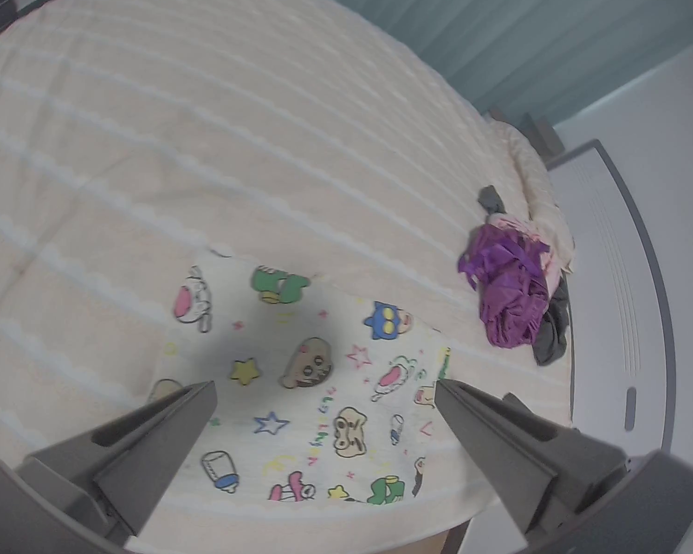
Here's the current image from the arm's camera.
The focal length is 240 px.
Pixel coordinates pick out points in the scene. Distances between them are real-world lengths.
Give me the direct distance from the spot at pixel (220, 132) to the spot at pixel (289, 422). 31.0cm.
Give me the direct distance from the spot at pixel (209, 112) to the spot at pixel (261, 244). 18.8cm.
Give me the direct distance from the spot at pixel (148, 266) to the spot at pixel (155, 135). 15.3cm.
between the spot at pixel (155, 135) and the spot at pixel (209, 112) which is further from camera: The spot at pixel (209, 112).
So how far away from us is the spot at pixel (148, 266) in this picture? 16.5cm.
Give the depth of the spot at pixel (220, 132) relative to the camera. 23.1cm.
